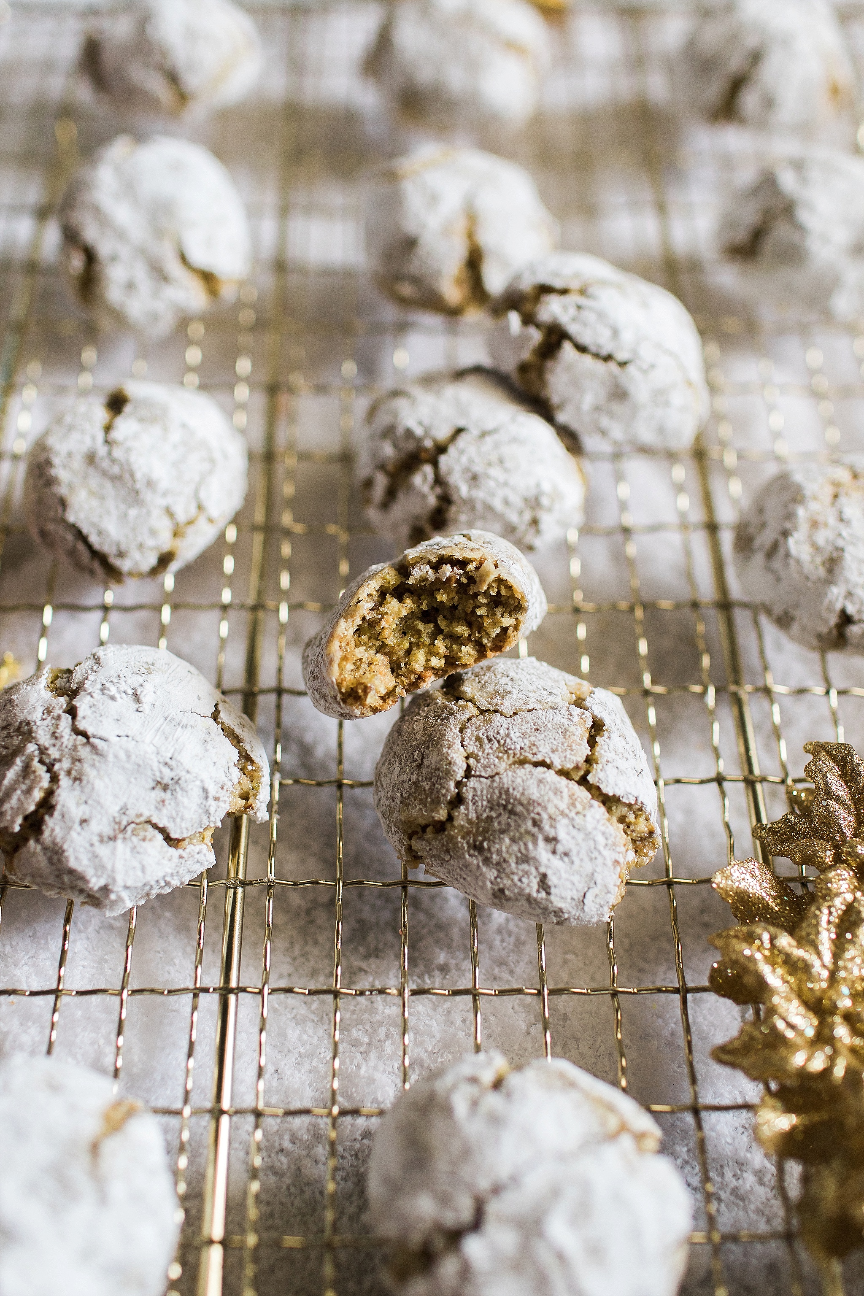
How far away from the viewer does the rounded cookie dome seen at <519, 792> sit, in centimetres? 17.3 cm.
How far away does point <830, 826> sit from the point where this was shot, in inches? 7.4 in.
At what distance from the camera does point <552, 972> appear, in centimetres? 19.7 cm.
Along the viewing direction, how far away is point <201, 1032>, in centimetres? 18.8 cm.
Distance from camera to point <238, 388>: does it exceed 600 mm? No.
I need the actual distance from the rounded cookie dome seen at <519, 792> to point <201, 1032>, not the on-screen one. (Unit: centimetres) 6.2 cm.
